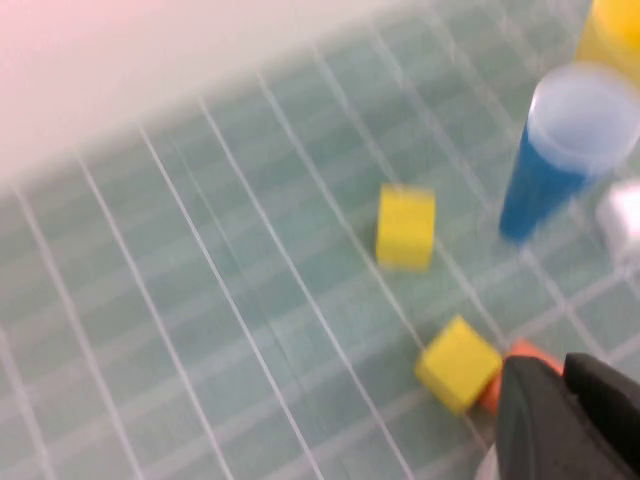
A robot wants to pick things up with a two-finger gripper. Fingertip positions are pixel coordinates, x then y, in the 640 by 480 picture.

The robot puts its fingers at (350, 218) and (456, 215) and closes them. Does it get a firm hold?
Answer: No

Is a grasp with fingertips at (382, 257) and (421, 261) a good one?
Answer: No

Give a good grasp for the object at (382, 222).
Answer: [[383, 286], [414, 190]]

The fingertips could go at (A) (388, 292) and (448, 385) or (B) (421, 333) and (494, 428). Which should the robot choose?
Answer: B

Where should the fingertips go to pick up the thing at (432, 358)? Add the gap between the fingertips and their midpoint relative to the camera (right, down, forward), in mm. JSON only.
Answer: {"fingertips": [[418, 421], [493, 331]], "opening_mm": 84, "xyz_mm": [92, 88, 418]}

